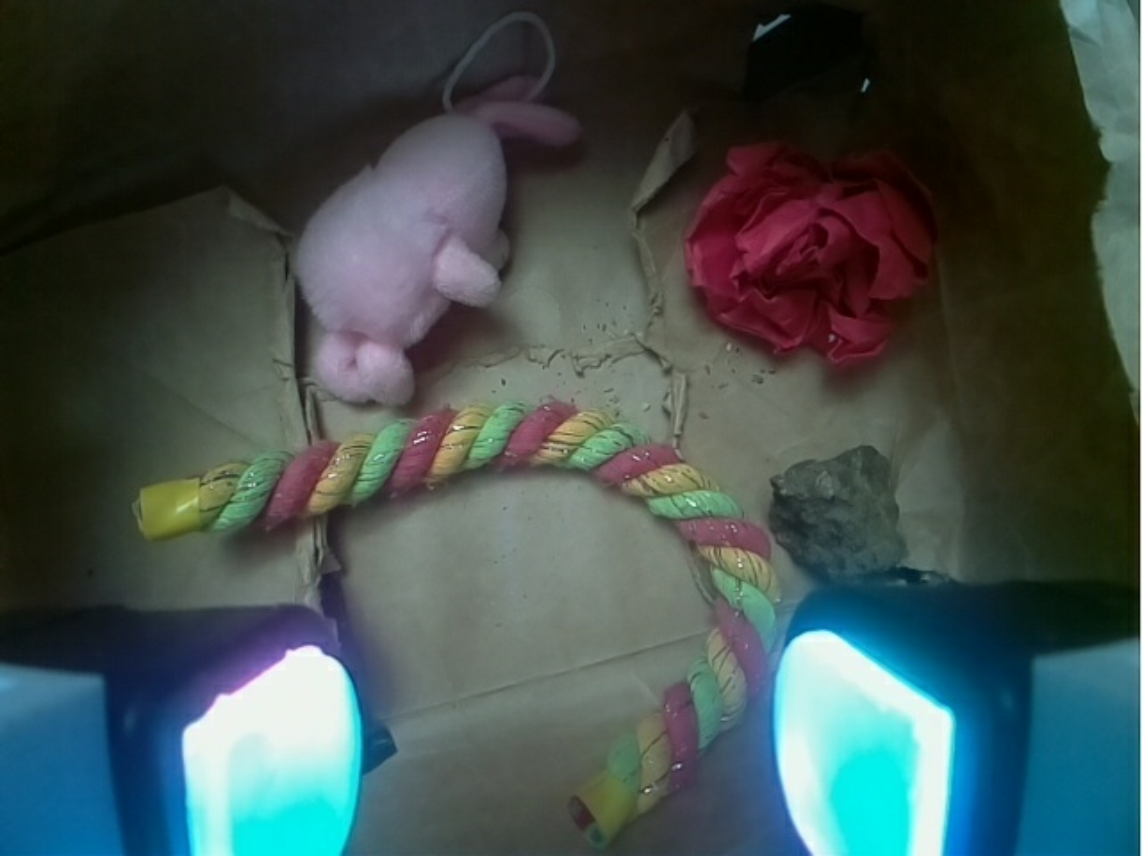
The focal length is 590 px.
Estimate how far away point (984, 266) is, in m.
0.135
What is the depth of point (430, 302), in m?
0.145
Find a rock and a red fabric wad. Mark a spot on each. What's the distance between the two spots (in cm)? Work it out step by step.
Rock: pixel (841, 514), depth: about 14.6 cm
Red fabric wad: pixel (814, 250), depth: about 13.6 cm
Offset across the image: about 6.4 cm
Depth offset = 14.6 - 13.6 = 1.0 cm
Total distance = sqrt(offset across the image^2 + depth offset^2) = sqrt(6.4^2 + 1.0^2) = 6.5 cm
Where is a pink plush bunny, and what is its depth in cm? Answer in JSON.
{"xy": [400, 243], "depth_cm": 13.9}
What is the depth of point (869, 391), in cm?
17.4
